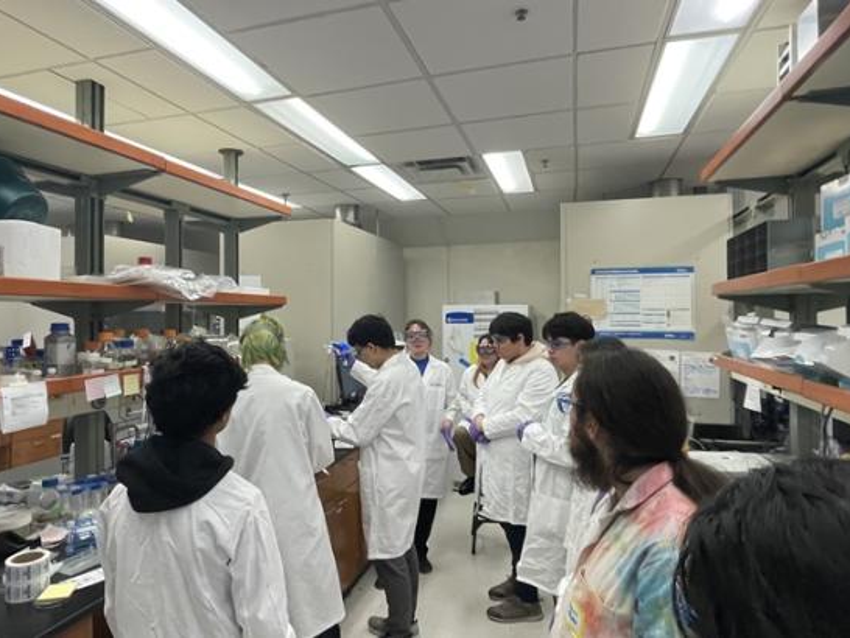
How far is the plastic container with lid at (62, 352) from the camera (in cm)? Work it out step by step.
Opposite edges: (60, 322), (60, 375)
Physical size ≈ 18.0 cm
Apparent size = 375 - 322 = 53 px
Focal length ≈ 560 px
Distance from the camera = focal length * physical size / apparent size = 560 * 18.0 / 53 = 190.2 cm
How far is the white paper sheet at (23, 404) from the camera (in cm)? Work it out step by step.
Opposite edges: (23, 382), (23, 430)
Physical size ≈ 13.1 cm
Apparent size = 430 - 382 = 48 px
Distance from the camera = focal length * physical size / apparent size = 560 * 13.1 / 48 = 152.8 cm
